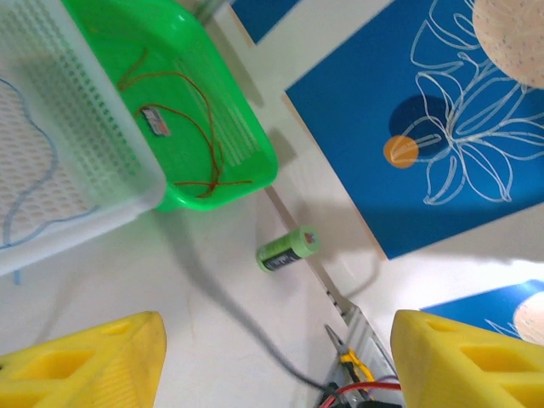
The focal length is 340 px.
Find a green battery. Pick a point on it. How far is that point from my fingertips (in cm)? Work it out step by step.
Where the fingertips would meet: pixel (278, 327), depth ~ 9.4 cm
Green battery: pixel (301, 242), depth ~ 53.7 cm
Ahead = object depth - fingertip depth = 53.7 - 9.4 = 44.3 cm
Right of the fingertips ~ 4.5 cm
Down from the fingertips ~ 2.8 cm
Straight-line distance = sqrt(ahead**2 + right**2 + down**2) = sqrt(44.3**2 + 4.5**2 + 2.8**2) = 44.6 cm
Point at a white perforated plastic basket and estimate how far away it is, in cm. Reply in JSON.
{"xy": [80, 170], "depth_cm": 41.3}
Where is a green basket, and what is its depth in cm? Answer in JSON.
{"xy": [120, 29], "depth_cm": 55.1}
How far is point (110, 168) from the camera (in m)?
0.40
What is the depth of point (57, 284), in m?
0.35
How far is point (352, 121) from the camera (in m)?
0.65
